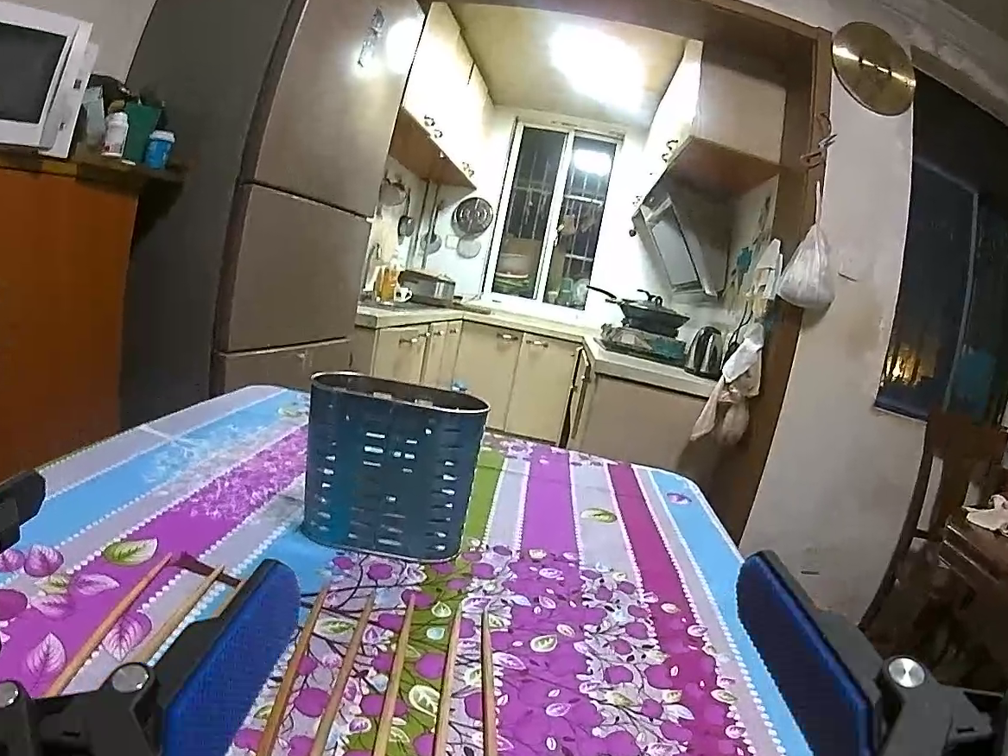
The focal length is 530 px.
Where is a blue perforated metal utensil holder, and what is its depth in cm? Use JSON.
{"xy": [393, 448], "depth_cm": 42.2}
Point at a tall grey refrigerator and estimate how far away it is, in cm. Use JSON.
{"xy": [268, 47], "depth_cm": 83.5}
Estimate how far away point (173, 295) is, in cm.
96.3
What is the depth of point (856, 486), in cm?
156.2
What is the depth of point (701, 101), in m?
1.611
